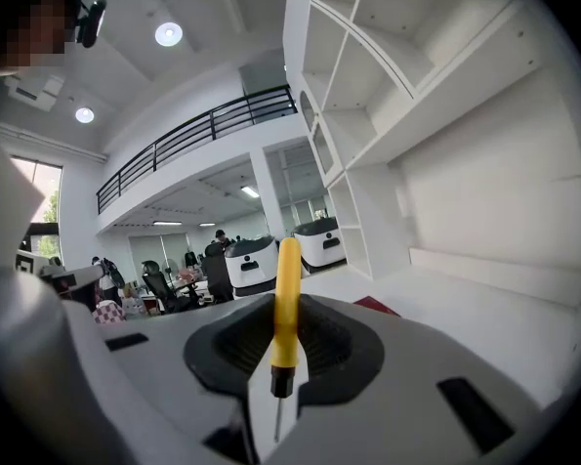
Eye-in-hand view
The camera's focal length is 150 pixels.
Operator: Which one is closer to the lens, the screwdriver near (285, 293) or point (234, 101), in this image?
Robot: The screwdriver near (285, 293).
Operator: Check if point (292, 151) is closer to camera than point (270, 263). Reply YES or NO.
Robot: NO.
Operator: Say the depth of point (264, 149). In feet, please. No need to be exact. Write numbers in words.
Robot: Seven feet.
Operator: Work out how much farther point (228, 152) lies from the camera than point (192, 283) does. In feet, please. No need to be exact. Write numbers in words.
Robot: One foot.
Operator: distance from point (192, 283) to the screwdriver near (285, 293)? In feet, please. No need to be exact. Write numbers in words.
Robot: Seven feet.
